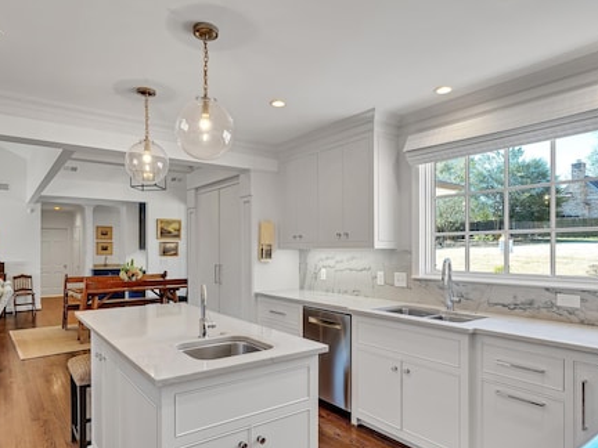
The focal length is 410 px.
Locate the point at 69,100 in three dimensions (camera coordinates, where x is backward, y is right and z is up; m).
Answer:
(-3.02, -1.73, 0.93)

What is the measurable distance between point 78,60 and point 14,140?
116 cm

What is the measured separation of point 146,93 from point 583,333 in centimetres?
312

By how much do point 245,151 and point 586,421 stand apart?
11.4ft

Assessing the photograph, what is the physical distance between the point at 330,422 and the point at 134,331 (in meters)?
1.80

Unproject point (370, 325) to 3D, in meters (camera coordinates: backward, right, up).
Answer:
(-3.01, 0.52, -0.76)

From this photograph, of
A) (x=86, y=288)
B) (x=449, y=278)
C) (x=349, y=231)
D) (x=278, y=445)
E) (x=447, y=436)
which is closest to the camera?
(x=278, y=445)

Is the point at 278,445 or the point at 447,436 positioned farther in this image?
the point at 447,436

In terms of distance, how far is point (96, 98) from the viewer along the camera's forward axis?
3010 mm

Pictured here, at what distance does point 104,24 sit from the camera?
2.05 metres

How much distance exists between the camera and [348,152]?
146 inches

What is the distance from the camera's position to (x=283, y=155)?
448cm

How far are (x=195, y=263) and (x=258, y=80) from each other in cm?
332

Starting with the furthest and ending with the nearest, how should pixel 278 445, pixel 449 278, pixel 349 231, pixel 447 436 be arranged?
pixel 349 231
pixel 449 278
pixel 447 436
pixel 278 445

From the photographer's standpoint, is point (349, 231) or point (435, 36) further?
point (349, 231)

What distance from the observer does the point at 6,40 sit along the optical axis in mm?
2171

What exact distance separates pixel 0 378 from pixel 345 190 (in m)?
4.05

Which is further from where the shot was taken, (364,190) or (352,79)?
(364,190)

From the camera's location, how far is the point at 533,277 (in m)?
2.92

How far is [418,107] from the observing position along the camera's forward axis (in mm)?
3388

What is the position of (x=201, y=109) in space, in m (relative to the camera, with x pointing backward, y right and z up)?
(-2.07, -0.50, 0.57)

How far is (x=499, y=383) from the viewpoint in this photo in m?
2.33

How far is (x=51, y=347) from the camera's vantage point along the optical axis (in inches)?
208
